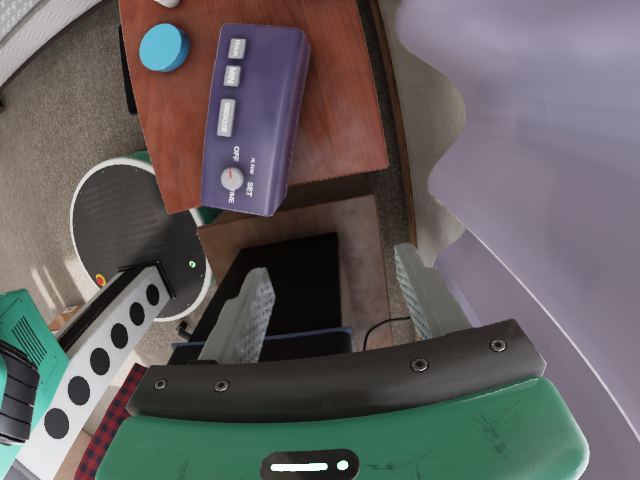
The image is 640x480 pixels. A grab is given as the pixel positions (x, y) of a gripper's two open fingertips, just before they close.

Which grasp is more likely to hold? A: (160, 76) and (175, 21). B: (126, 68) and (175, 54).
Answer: A

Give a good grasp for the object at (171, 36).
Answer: [[155, 77], [180, 20]]

